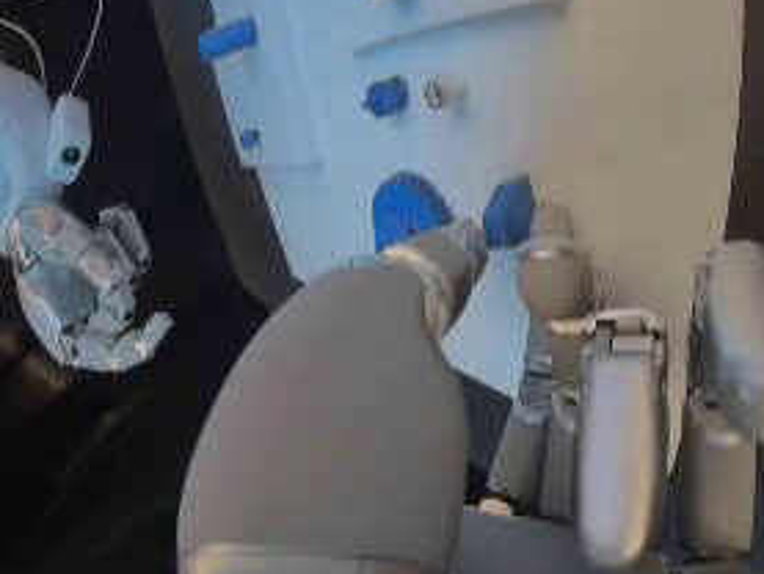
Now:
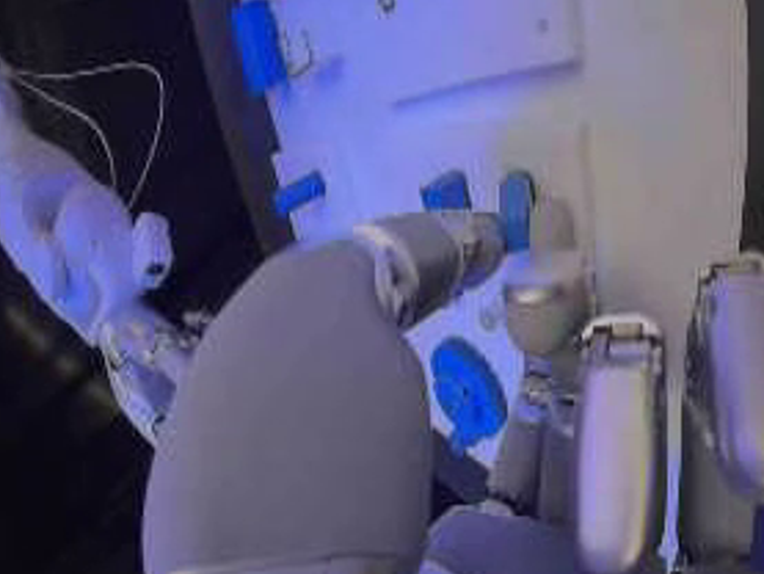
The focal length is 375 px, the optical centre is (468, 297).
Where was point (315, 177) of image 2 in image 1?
[248, 24]
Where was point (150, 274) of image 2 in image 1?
[65, 162]
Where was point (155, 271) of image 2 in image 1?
[71, 159]
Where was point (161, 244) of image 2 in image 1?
[80, 128]
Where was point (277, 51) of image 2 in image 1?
out of view
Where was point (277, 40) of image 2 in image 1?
out of view
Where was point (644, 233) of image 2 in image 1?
out of view
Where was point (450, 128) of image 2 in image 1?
out of view
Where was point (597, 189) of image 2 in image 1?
out of view
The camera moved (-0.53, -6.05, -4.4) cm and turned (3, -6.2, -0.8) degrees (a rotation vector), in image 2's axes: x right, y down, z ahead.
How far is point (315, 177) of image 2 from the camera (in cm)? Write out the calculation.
In image 1: (248, 24)
Lens distortion: too large to triangulate
Estimated depth ≈ 25.2 cm
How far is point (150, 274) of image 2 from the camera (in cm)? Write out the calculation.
In image 1: (65, 162)
Lens distortion: too large to triangulate
Estimated depth ≈ 26.3 cm
